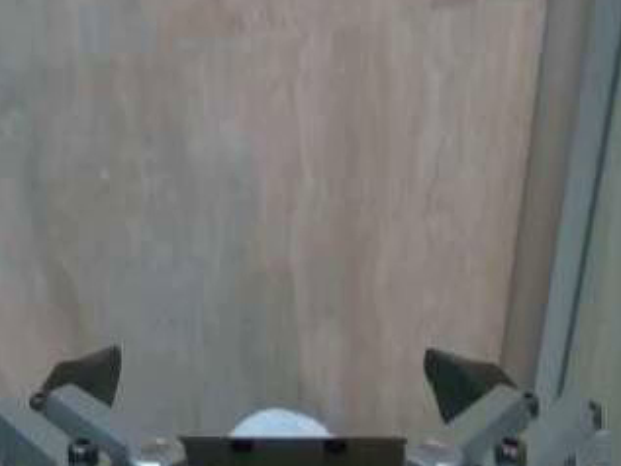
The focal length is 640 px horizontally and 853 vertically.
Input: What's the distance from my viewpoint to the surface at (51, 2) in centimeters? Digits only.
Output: 35.8
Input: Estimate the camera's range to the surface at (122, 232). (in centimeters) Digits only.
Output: 42.5
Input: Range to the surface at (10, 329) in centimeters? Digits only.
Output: 42.8
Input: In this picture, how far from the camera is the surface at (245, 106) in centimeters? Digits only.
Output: 41.8
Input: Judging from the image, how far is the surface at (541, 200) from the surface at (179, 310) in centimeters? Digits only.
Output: 27.7
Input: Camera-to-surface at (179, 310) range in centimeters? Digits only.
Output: 46.0
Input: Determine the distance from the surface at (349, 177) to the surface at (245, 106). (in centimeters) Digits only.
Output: 8.9
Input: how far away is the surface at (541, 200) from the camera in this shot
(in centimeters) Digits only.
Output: 49.7
